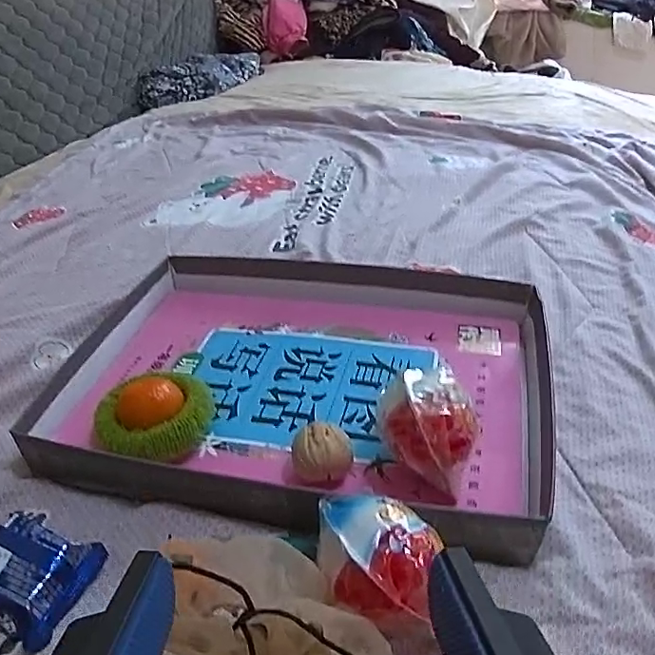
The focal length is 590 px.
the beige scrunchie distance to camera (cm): 19.5
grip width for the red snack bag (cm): 4.6
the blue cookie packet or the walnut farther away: walnut
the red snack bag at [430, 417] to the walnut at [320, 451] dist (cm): 5.8
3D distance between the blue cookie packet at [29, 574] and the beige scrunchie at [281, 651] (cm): 13.2
